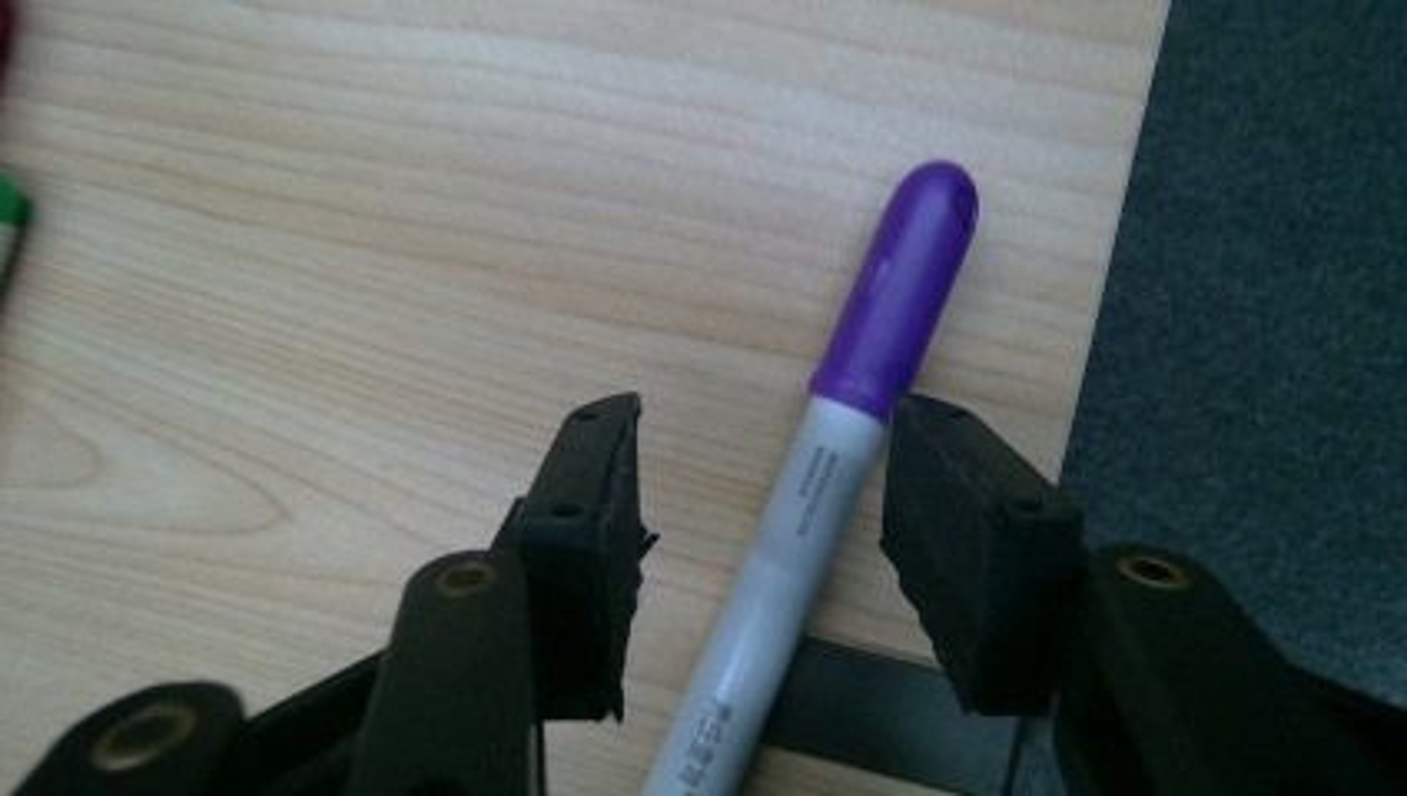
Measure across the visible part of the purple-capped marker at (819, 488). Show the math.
True size ~ 1.4 cm
Edge pixels: (782, 472), (855, 503)
Size in pixels = sqrt((855 - 782)**2 + (503 - 472)**2) = 79 px
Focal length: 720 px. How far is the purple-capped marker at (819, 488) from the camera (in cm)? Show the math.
Distance = focal length * true size / size in pixels = 720 * 1.4 / 79 = 12.8 cm
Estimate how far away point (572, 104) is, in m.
0.146
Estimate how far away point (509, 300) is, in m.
0.143
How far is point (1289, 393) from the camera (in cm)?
75.8
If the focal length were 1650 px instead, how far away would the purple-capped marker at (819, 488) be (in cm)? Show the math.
Distance = focal length * true size / size in pixels = 1650 * 1.4 / 79 = 29.2 cm
